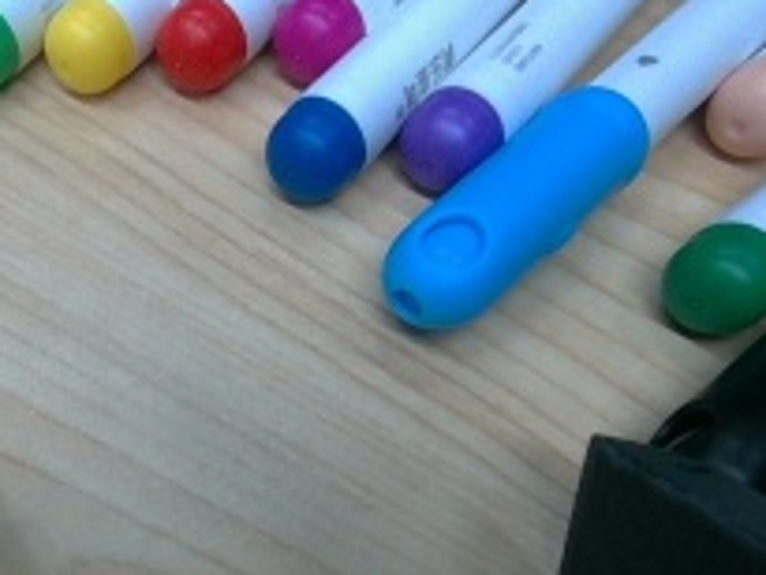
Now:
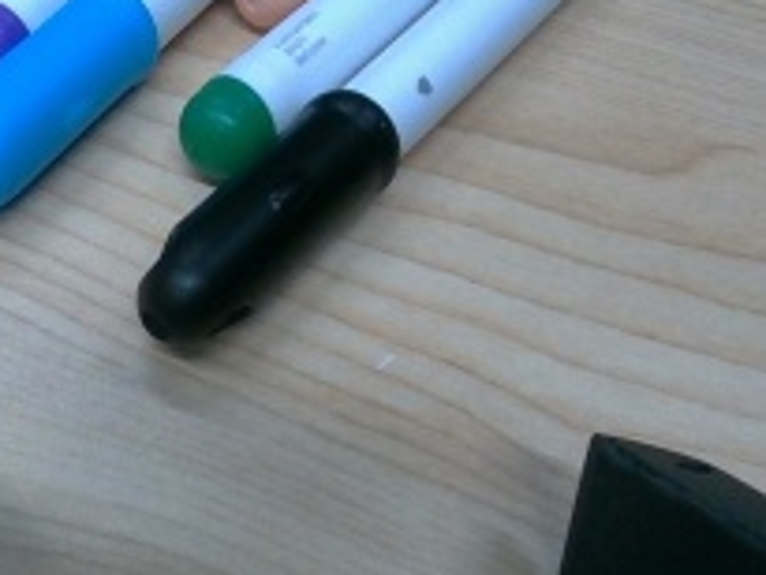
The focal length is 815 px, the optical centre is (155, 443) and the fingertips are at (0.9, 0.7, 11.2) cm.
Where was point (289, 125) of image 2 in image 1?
out of view
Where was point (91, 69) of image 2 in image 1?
[577, 191]
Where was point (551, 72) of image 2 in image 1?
out of view
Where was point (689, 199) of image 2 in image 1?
out of view
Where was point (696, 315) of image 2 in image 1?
out of view
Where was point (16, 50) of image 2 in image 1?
[508, 157]
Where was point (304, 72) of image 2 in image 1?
out of view
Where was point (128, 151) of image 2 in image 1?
[582, 276]
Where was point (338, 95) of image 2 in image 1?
out of view
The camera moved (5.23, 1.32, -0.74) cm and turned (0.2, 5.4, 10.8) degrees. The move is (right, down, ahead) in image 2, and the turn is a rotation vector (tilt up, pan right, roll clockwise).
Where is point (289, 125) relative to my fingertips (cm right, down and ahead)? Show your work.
Same point in image 1: out of view, so can't triangulate
Depth by eye ≈ 12.0 cm
Right of the camera = (x − centre x) × depth ÷ focal length = (289 − 155) × 12.0 ÷ 815 = 2.0 cm
Down from the camera = (y − centre y) × depth ÷ focal length = (125 − 443) × 12.0 ÷ 815 = -4.7 cm
Offset = (right, down, depth) − fingertips = (2.0, -4.7, 12.0) − (0.9, 0.7, 11.2) = (1.1, -5.4, 0.8) cm
Would the fingertips close on that exact spot? no
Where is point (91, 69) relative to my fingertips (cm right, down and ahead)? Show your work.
Same point in image 1: (577, 191)
Lens distortion: small
With the camera's turn undone = (577, 191) rotated by (-0.2, -5.4, -10.8) degrees = (433, 140)
Shift in x = 433 − 91 = 342 px
Pixels from centre = 433 − 155 = 278 px
Depth = (focal length × move right − pixels from centre × move ahead) ÷ shift = (815 × 5.23 − 278 × (-0.74)) ÷ 342 = (4262.45 − (-205.72)) ÷ 342 = 4468.17 ÷ 342 = 13.1 cm
Right of the camera = (x − centre x) × depth ÷ focal length = (91 − 155) × 13.1 ÷ 815 = -1.0 cm
Down from the camera = (y − centre y) × depth ÷ focal length = (69 − 443) × 13.1 ÷ 815 = -6.0 cm
Offset = (right, down, depth) − fingertips = (-1.0, -6.0, 13.1) − (0.9, 0.7, 11.2) = (-1.9, -6.7, 1.9) cm
Would the fingertips close on that exact spot? no
